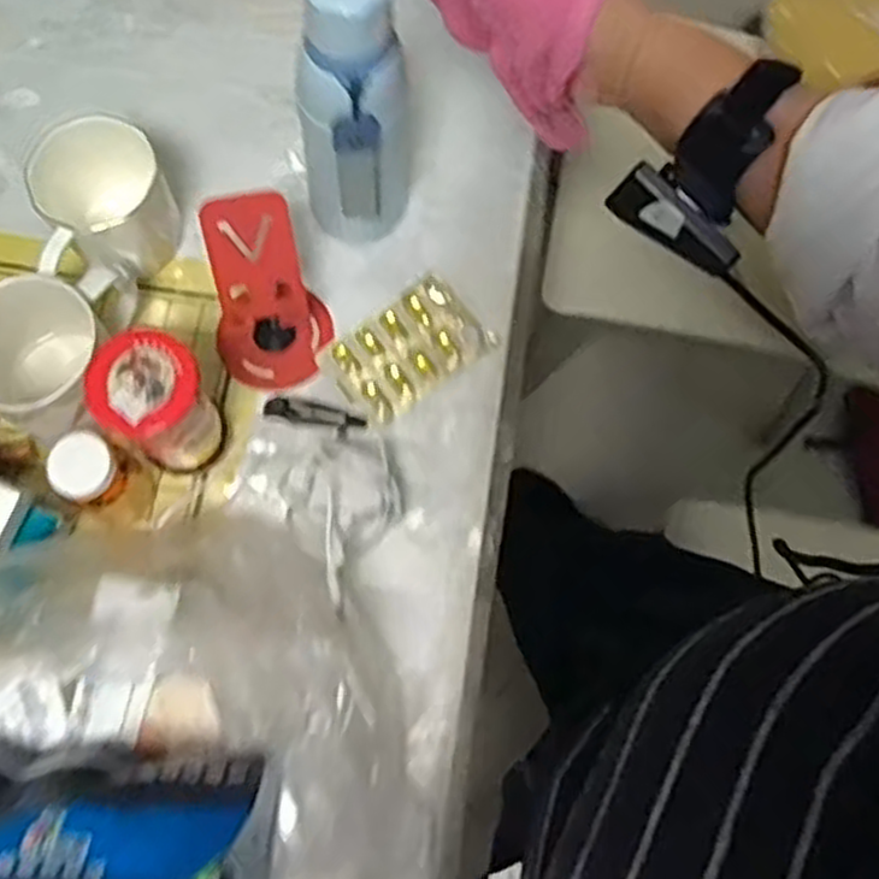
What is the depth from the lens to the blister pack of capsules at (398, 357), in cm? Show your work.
Opposite edges: (344, 396), (467, 306)
True span across the line of sight ≈ 11.5 cm
Span in pixels = √((467 - 344)² + (396 - 306)²) = 152 px
Focal length ≈ 910 px
Depth = focal length · true span / span in pixels = 910 · 11.5 / 152 = 68.8 cm
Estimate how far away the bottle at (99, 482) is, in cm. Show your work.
Opposite edges: (51, 446), (148, 516)
True span across the line of sight ≈ 7.9 cm
Span in pixels = √((148 - 51)² + (516 - 446)²) = 120 px
Depth = focal length · true span / span in pixels = 910 · 7.9 / 120 = 59.9 cm
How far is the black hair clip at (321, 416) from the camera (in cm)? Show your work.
Opposite edges: (263, 406), (369, 423)
True span across the line of sight ≈ 7.8 cm
Span in pixels = √((369 - 263)² + (423 - 406)²) = 107 px
Depth = focal length · true span / span in pixels = 910 · 7.8 / 107 = 66.3 cm
